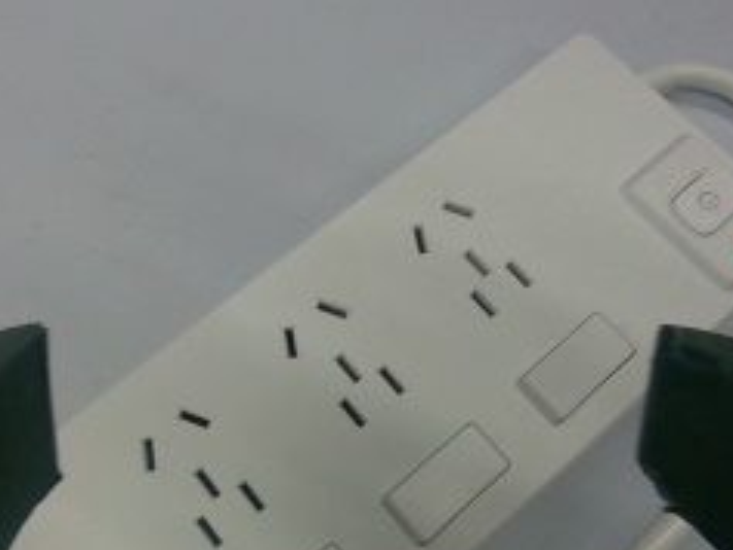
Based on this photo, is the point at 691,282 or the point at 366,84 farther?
the point at 366,84

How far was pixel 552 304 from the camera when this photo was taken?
17.7cm

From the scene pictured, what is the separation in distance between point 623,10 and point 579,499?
0.533 feet

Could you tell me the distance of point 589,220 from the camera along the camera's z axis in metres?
0.186

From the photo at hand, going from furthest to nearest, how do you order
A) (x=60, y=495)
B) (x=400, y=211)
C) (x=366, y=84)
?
(x=366, y=84) > (x=400, y=211) > (x=60, y=495)

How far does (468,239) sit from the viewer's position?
182 millimetres

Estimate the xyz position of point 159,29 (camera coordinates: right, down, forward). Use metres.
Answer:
(-0.071, -0.084, 0.227)

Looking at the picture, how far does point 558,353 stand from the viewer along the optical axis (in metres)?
0.172

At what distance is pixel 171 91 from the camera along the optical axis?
219 mm

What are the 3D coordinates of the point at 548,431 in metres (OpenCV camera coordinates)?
(0.043, 0.038, 0.166)

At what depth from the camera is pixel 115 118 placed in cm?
21.4

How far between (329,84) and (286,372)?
105 millimetres

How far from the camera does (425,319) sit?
0.567ft

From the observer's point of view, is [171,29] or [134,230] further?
[171,29]

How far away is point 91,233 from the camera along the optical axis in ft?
0.656

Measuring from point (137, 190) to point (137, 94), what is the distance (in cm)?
3.5

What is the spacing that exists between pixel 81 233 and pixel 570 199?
0.142 m

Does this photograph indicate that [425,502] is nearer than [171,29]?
Yes

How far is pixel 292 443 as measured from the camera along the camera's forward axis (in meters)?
0.159

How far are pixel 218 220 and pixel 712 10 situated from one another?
181 millimetres

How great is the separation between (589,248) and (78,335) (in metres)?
0.144

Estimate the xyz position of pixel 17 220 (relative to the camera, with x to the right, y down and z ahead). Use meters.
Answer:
(-0.109, -0.017, 0.199)

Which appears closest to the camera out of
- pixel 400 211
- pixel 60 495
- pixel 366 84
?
pixel 60 495
